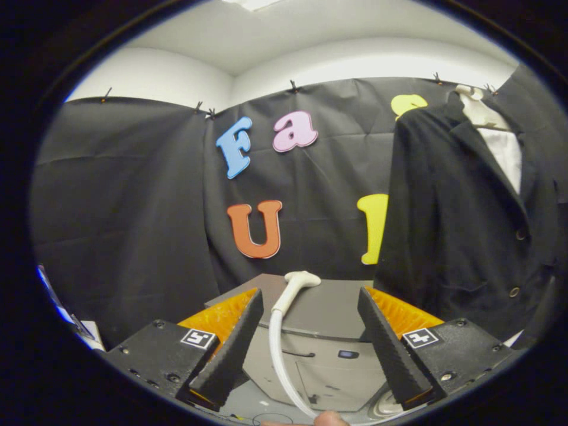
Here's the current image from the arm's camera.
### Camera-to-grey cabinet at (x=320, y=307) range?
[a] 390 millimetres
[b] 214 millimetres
[a]

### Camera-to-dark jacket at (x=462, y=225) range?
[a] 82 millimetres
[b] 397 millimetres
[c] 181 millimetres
[c]

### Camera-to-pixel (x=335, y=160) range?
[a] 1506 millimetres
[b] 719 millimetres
[b]

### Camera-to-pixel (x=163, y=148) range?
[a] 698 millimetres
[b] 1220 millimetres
[a]

